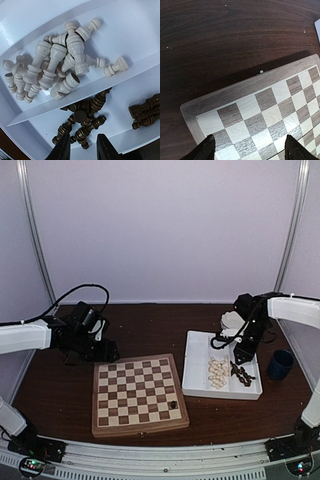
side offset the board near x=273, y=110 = 4 cm to the right
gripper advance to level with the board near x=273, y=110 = 8 cm
